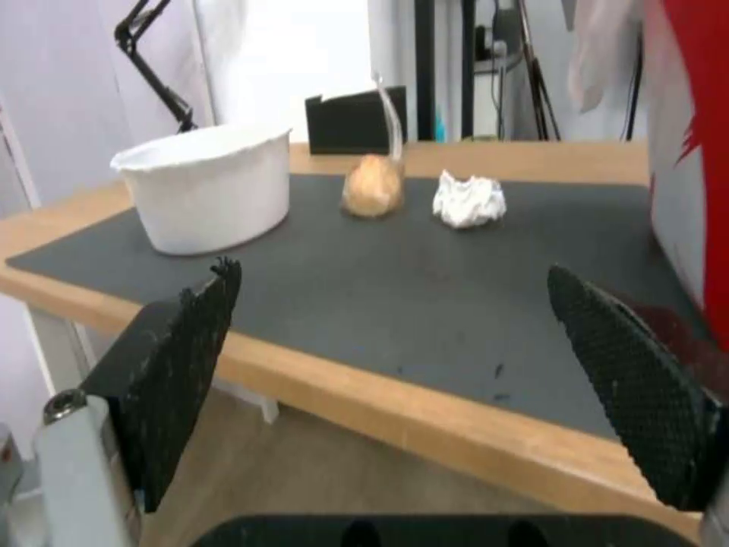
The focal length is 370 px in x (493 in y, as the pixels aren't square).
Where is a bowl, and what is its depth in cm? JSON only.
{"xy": [209, 186], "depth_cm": 42.5}
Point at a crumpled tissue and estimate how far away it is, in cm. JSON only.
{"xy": [469, 200], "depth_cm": 44.0}
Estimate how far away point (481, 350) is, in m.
0.28
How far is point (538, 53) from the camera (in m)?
2.59
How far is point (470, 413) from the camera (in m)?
0.23
